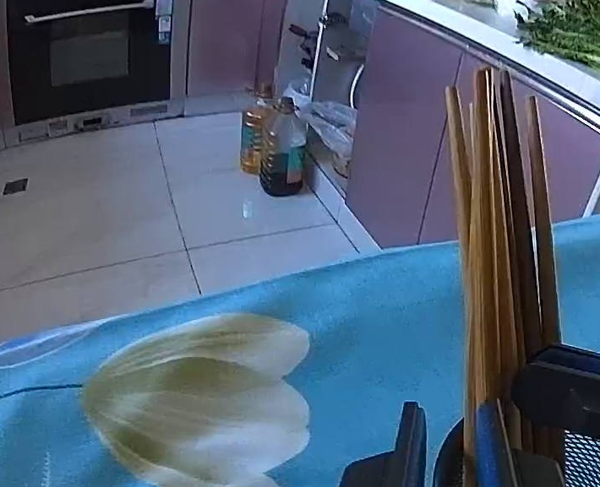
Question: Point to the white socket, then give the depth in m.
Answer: I can't tell, because I don't see any white socket.

Question: What depth does the camera see the blue flowered cloth seen at <106, 413> at? Tell me briefly.
Answer: That's 0.252 meters.

Question: camera to the surface at <226, 258> distance pls
Tell me briefly.
Answer: It's roughly 1.573 meters from the lens.

